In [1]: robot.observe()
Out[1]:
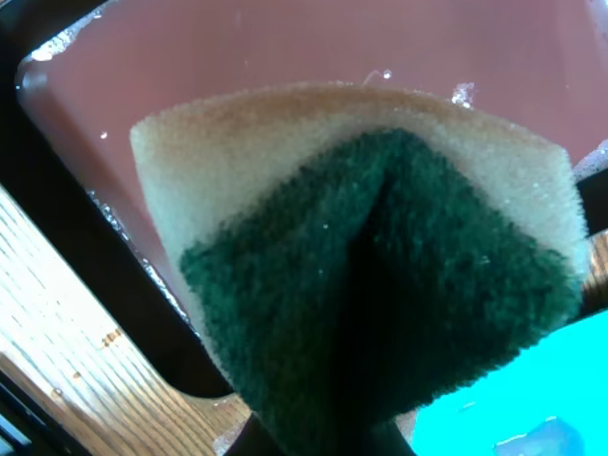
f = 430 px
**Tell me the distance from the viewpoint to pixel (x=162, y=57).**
approximately 19.2 cm

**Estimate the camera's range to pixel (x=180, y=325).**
approximately 23.9 cm

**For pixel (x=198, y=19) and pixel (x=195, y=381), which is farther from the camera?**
pixel (x=195, y=381)

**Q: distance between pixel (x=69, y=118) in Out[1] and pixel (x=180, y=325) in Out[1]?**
approximately 11.8 cm

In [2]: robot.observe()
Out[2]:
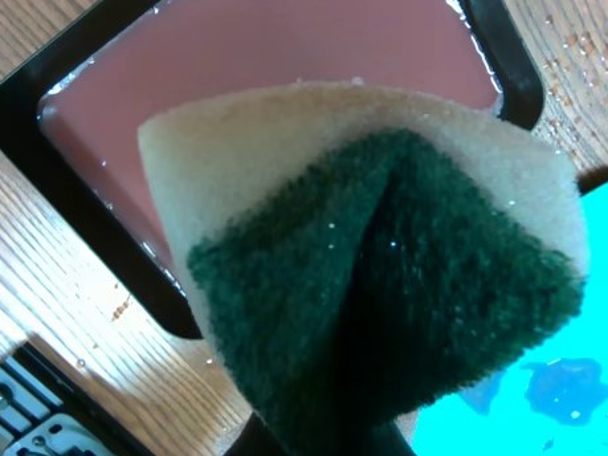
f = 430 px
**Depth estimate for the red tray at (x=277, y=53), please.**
approximately 26.0 cm

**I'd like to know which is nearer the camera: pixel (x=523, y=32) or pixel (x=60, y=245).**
pixel (x=523, y=32)

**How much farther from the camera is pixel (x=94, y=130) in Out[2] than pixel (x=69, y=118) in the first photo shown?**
7.2 cm

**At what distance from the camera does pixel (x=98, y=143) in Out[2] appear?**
approximately 27.7 cm

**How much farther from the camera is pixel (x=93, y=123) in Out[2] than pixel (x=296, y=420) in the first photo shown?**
21.2 cm

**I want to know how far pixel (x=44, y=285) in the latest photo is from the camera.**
approximately 31.4 cm

